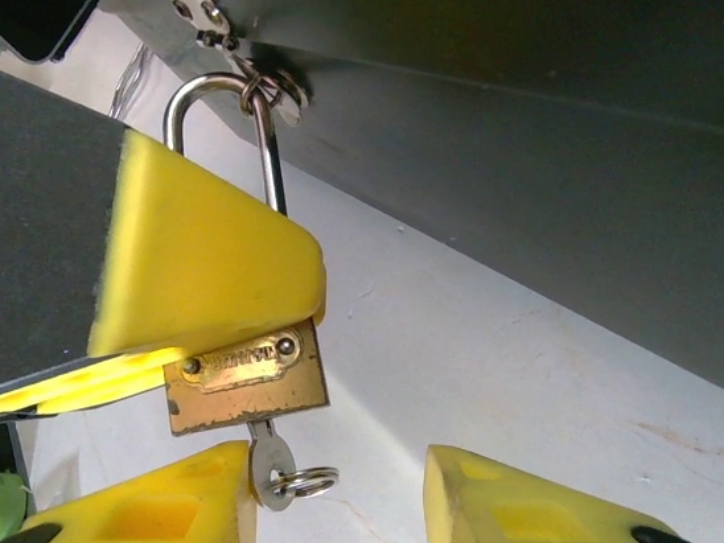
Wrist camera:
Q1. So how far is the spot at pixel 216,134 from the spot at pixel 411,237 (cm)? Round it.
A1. About 17 cm.

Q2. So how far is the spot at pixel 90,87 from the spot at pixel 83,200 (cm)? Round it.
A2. About 47 cm.

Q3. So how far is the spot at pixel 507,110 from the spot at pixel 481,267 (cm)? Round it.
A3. About 11 cm.

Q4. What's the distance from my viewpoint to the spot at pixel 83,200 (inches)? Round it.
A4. About 3 in.

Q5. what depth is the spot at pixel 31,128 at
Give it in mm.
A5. About 78 mm.

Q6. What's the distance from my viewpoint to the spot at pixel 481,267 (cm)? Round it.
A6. About 17 cm.

